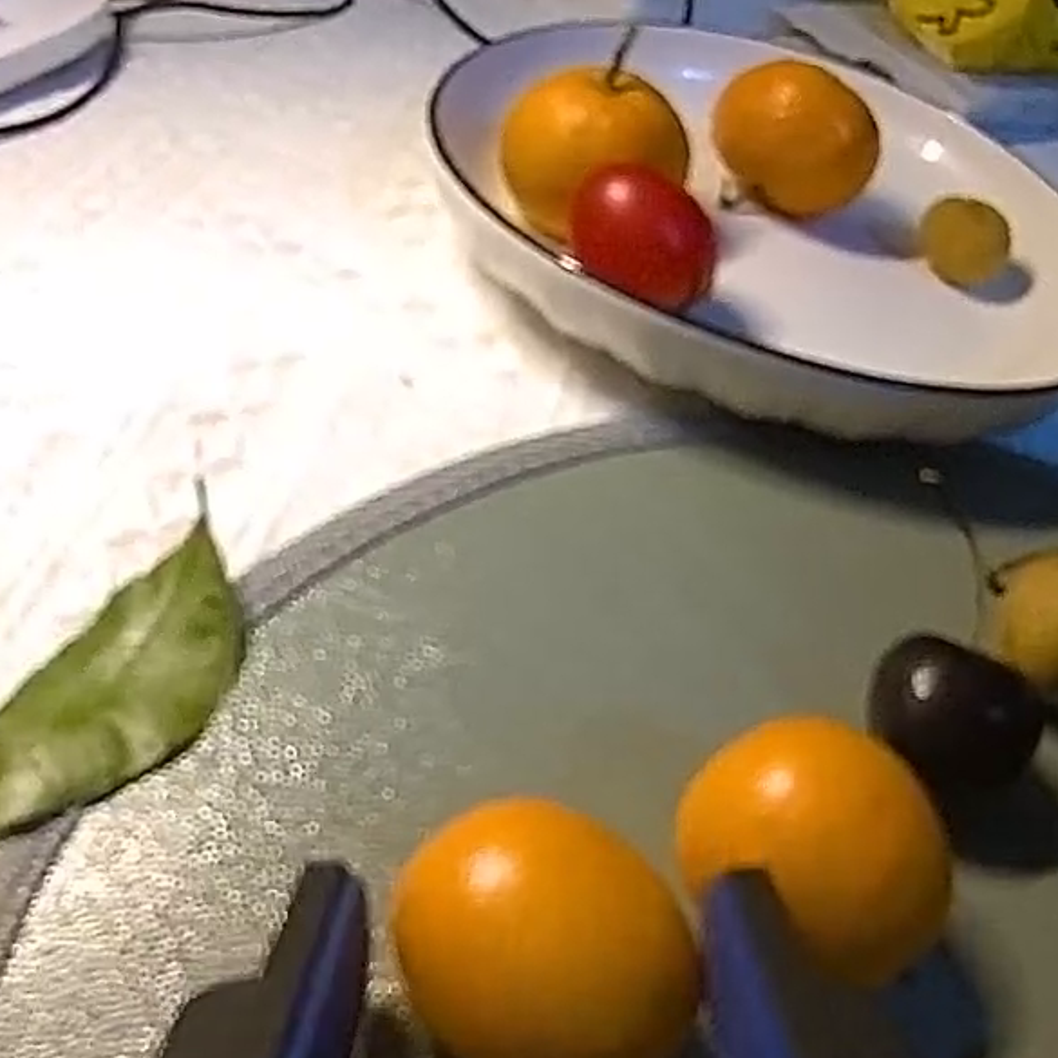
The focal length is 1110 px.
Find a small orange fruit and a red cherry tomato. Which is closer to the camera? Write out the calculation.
Small orange fruit: at (538, 939), depth: about 10.9 cm
Red cherry tomato: at (639, 228), depth: about 21.0 cm
Comparison: 10.9 < 21.0
Answer: small orange fruit
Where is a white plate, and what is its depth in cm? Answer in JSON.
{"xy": [820, 326], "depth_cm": 24.3}
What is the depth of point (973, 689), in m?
0.15
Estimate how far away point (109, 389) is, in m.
0.20
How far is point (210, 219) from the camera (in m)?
0.24
